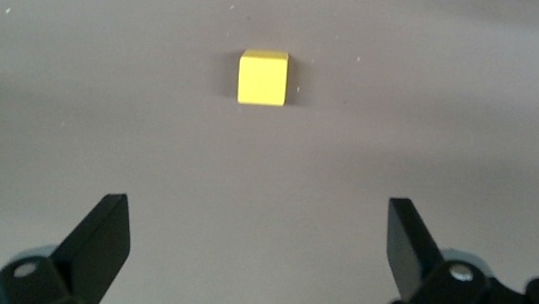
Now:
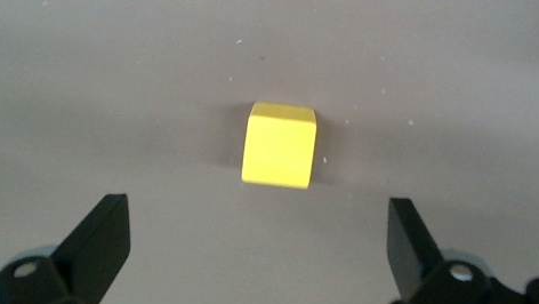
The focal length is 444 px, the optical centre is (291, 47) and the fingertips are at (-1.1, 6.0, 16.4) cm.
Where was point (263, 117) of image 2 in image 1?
[250, 57]
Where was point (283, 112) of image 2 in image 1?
[265, 54]
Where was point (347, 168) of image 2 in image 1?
[314, 94]
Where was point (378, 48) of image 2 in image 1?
[332, 7]
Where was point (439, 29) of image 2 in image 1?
out of view
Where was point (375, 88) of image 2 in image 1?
[331, 36]
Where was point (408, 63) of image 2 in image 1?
[354, 16]
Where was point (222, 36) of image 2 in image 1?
[219, 4]
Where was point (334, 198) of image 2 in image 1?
[305, 116]
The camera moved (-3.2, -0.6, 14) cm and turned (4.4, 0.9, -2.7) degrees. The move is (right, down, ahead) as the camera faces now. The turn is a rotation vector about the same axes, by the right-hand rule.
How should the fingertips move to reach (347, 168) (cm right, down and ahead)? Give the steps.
Match in image 1: (314, 94)
Lens distortion: small
With the camera's turn undone = (314, 94) rotated by (-4.4, -0.9, 2.7) degrees = (304, 130)
Disparity in x = 304 - 347 = -43 px
Pixels from centre = 304 - 291 = 13 px
Depth = (focal length * move right - pixels from centre * move ahead) / disparity = (444 * (-3.2) - 13 * 14) / (-43) = (-1420.8 - 182) / (-43) = -1602.8 / (-43) = 37.3 cm
Right of the camera = (x - centre x) * depth / focal length = (347 - 291) * 37.3 / 444 = 4.7 cm
Down from the camera = (y - centre y) * depth / focal length = (168 - 47) * 37.3 / 444 = 10.2 cm
From the fingertips = (right, down, depth) - fingertips = (4.7, 10.2, 37.3) - (-1.1, 6.0, 16.4) = (5.8, 4.2, 20.9) cm
Is that point where the fingertips would close? no
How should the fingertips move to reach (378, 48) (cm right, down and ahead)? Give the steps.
Match in image 1: (332, 7)
Lens distortion: small
With the camera's turn undone = (332, 7) rotated by (-4.4, -0.9, 2.7) degrees = (326, 43)
Disparity in x = 326 - 378 = -52 px
Pixels from centre = 326 - 291 = 35 px
Depth = (focal length * move right - pixels from centre * move ahead) / disparity = (444 * (-3.2) - 35 * 14) / (-52) = (-1420.8 - 490) / (-52) = -1910.8 / (-52) = 36.7 cm
Right of the camera = (x - centre x) * depth / focal length = (378 - 291) * 36.7 / 444 = 7.2 cm
Down from the camera = (y - centre y) * depth / focal length = (48 - 47) * 36.7 / 444 = 0.1 cm
From the fingertips = (right, down, depth) - fingertips = (7.2, 0.1, 36.7) - (-1.1, 6.0, 16.4) = (8.3, -5.9, 20.3) cm
Is that point where the fingertips would close? no
